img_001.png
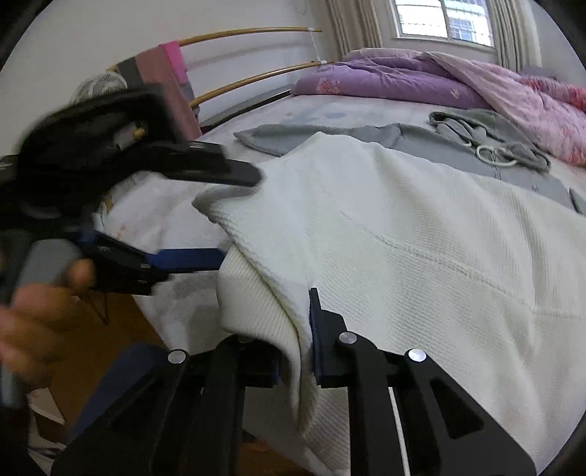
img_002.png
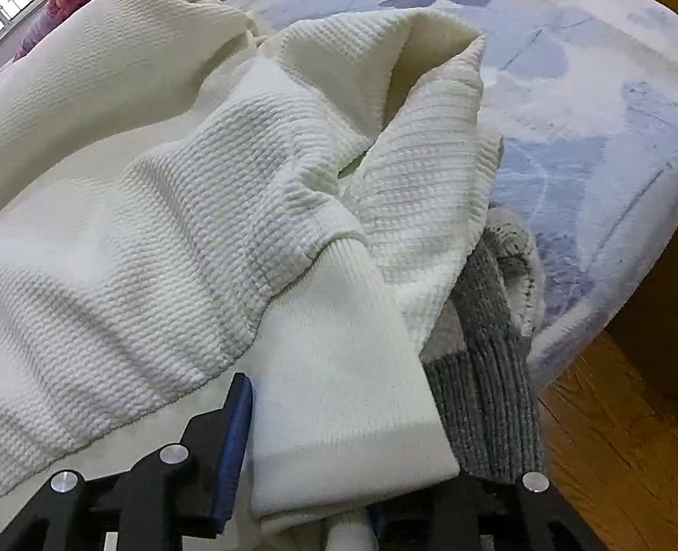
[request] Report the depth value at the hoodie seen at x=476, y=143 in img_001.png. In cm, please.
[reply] The camera is separated from the hoodie seen at x=476, y=143 in img_001.png by 32 cm.
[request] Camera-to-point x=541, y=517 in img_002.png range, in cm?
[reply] Looking through the camera, point x=541, y=517 in img_002.png is about 5 cm away.
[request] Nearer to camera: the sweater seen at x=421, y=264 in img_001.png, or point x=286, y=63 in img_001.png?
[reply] Looking at the sweater seen at x=421, y=264 in img_001.png and point x=286, y=63 in img_001.png, what sits nearer the lens is the sweater seen at x=421, y=264 in img_001.png.
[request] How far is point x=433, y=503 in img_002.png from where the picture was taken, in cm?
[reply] The distance from the camera to point x=433, y=503 in img_002.png is 6 cm.
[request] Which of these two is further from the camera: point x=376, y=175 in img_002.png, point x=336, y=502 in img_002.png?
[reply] Ranking point x=376, y=175 in img_002.png and point x=336, y=502 in img_002.png by depth, the farther comes out as point x=376, y=175 in img_002.png.
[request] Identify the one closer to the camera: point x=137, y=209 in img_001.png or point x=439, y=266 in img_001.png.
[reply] Of point x=137, y=209 in img_001.png and point x=439, y=266 in img_001.png, the shallower in depth is point x=439, y=266 in img_001.png.
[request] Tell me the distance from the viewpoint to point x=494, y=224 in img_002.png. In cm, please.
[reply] The distance between the lens and point x=494, y=224 in img_002.png is 15 cm.
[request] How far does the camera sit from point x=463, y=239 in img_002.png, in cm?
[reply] The camera sees point x=463, y=239 in img_002.png at a depth of 11 cm.
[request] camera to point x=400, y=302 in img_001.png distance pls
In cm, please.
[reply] The estimated depth of point x=400, y=302 in img_001.png from the camera is 13 cm.
